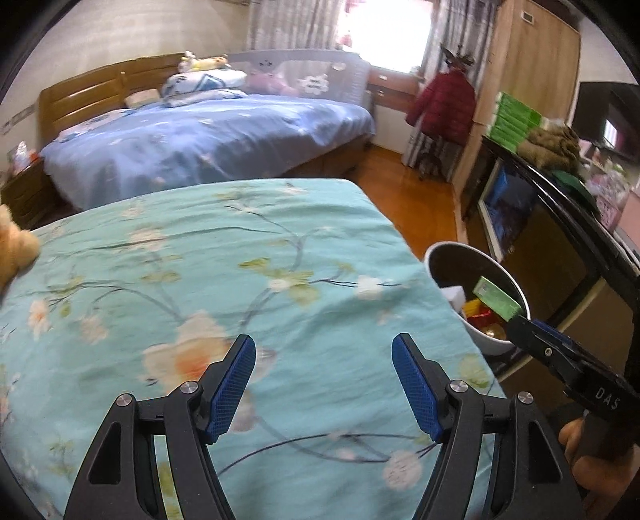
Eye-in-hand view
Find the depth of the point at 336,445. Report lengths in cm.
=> 14.2
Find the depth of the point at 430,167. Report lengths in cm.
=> 210.5
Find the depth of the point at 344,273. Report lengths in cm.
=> 26.4
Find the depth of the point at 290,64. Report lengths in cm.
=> 147.8
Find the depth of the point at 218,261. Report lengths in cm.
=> 25.1
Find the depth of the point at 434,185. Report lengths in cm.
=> 197.2
